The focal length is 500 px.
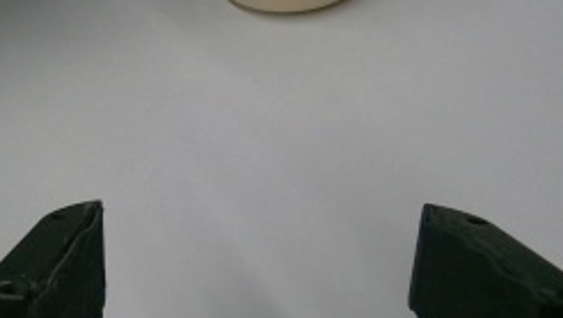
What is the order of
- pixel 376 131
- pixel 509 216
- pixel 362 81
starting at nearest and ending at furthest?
pixel 509 216, pixel 376 131, pixel 362 81

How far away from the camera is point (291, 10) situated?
0.286 metres

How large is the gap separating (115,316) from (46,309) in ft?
0.399

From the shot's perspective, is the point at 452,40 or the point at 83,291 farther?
the point at 452,40

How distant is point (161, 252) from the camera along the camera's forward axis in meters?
0.196

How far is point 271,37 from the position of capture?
28.2 centimetres

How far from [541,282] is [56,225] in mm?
78

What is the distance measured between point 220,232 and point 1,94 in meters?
0.164

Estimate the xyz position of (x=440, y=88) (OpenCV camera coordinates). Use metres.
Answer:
(0.073, -0.033, 0.249)

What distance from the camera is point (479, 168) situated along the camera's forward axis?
217 mm

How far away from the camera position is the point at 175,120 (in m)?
0.245

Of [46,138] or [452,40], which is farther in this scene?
[452,40]

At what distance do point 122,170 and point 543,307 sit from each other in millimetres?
190

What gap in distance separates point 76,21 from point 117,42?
1.62 inches

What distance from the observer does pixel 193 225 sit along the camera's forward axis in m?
0.204

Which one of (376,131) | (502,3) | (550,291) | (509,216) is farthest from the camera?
(502,3)

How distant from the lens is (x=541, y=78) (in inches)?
9.79

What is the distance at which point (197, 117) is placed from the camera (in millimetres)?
245

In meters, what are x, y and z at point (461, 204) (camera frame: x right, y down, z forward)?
(0.069, 0.018, 0.206)

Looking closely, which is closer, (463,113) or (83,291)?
(83,291)

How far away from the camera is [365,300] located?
7.11 inches

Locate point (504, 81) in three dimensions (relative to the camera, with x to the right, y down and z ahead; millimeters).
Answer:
(101, -35, 249)

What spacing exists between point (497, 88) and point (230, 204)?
0.135 m
